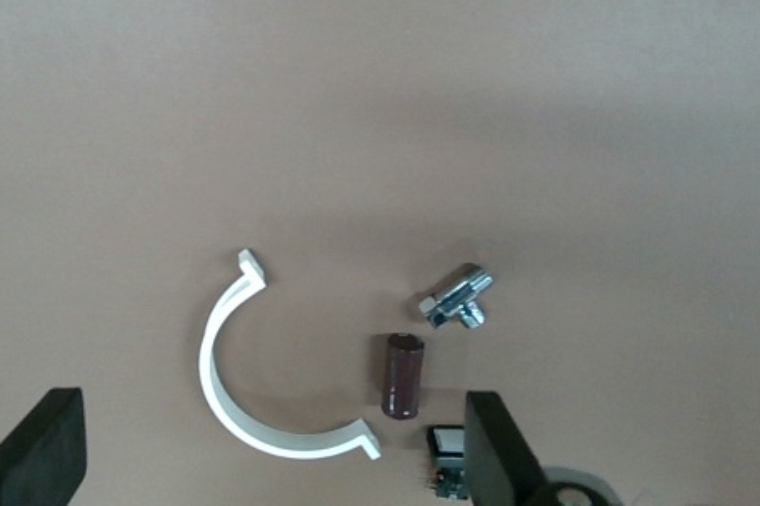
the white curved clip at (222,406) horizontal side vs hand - left
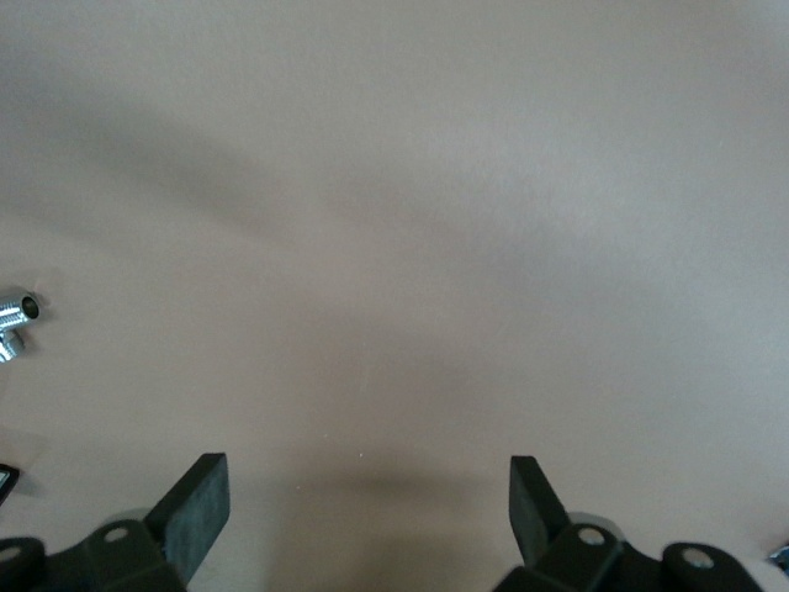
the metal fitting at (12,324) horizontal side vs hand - left
